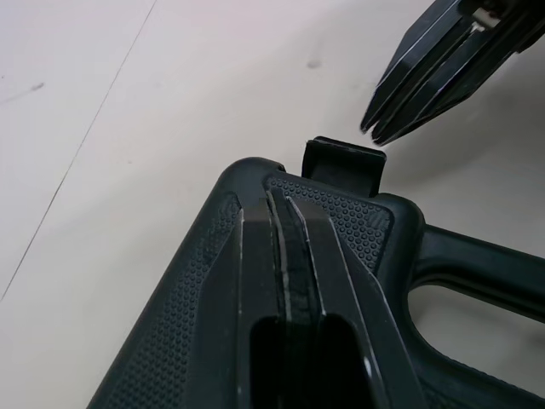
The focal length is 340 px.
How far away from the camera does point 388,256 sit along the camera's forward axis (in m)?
0.093

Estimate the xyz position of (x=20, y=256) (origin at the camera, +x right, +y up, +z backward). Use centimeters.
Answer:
(-13.0, -2.7, -17.2)

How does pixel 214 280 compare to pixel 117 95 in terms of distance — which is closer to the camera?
pixel 214 280

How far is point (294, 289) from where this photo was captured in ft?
0.193

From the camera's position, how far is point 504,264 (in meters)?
0.094

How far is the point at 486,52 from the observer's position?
0.111 m

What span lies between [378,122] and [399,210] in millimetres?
50

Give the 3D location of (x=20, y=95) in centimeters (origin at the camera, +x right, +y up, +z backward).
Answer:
(-18.7, 8.1, -24.5)

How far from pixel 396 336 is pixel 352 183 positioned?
7.4 centimetres

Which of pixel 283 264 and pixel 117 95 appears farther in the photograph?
pixel 117 95

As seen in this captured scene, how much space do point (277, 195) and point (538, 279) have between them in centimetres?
7.5

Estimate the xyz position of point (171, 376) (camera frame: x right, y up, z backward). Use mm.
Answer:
(-27, -46, -88)

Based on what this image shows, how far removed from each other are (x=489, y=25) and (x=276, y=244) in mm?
109

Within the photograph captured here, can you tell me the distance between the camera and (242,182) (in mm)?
112

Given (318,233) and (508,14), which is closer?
(318,233)

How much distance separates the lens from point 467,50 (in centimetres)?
11.3

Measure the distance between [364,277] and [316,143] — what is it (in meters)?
0.072

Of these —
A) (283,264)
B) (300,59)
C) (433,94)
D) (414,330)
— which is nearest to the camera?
(283,264)

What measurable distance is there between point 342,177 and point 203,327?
8.4 cm

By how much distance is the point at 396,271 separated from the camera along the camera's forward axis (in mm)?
91

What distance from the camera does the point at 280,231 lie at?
0.226ft

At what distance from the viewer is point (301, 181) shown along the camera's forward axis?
0.111 m

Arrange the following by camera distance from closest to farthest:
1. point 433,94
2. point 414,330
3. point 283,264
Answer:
1. point 283,264
2. point 414,330
3. point 433,94
